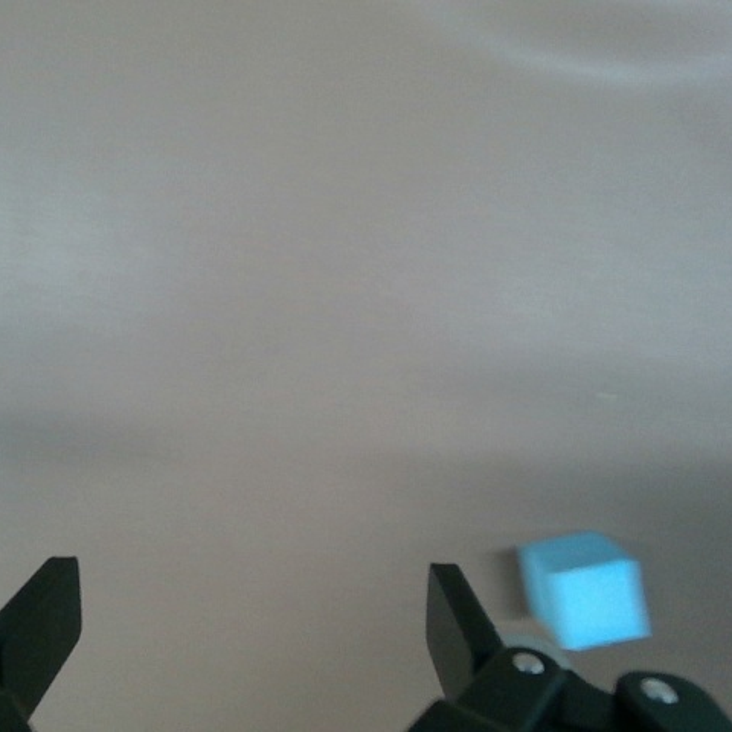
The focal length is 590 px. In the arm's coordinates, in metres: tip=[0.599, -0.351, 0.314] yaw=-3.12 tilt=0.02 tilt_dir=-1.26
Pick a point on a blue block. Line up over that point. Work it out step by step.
Blue block: pixel (583, 583)
Spot straight below the gripper: (282, 425)
Error right in the picture ≈ 0.220 m
Error up in the picture ≈ -0.115 m
Picture right, in the arm's axes = (cos(yaw), sin(yaw)) = (cos(-3.12), sin(-3.12)) = (-1.000, -0.022)
Picture up, in the arm's axes = (-sin(yaw), cos(yaw)) = (0.022, -1.000)
Move = error right × picture right + error up × picture up = 0.220 × (-1.000, -0.022) + (-0.115) × (0.022, -1.000) = (-0.223, 0.110) m
Goal = tip + move = (0.599, -0.351) + (-0.223, 0.110) = (0.376, -0.241) m
Distance to move = √((-0.223)² + 0.110²) = 0.249 m
Already lined up (within 0.02 m)? 0.249 ≥ 0.02, so no
